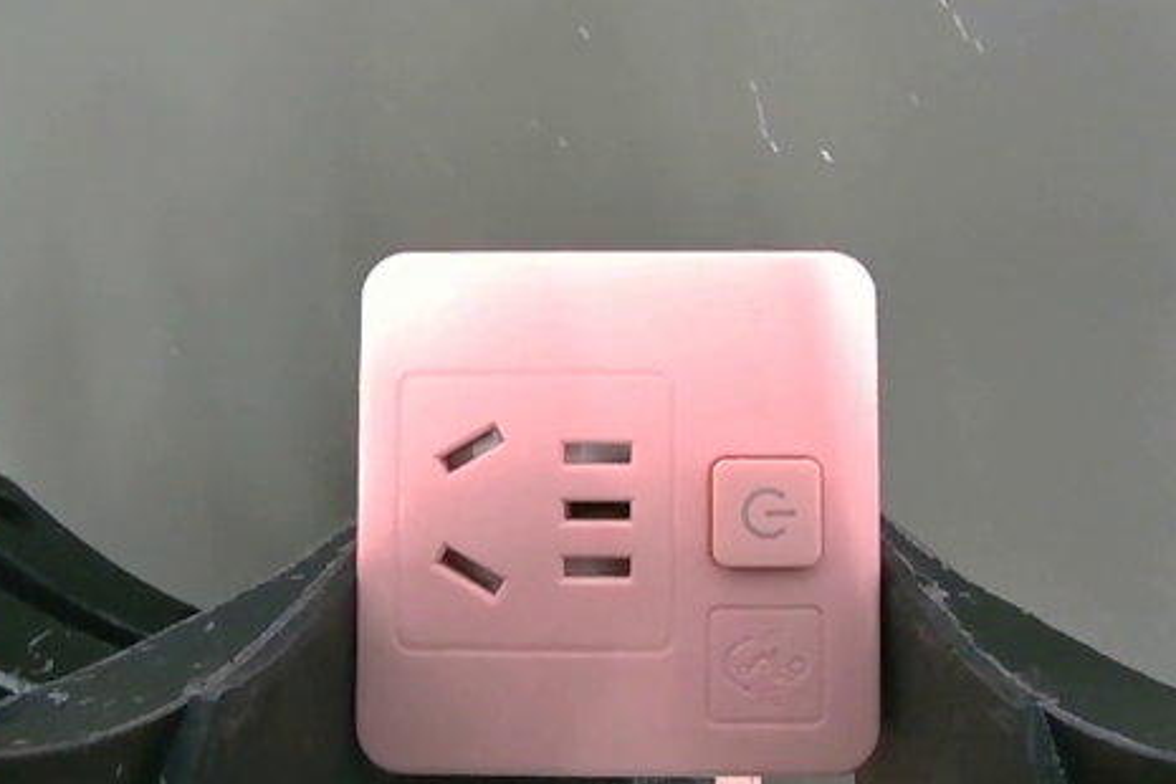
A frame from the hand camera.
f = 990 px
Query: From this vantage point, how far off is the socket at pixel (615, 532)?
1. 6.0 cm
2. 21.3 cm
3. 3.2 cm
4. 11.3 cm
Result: 4
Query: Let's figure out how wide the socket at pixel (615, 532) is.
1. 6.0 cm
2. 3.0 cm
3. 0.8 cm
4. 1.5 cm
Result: 1
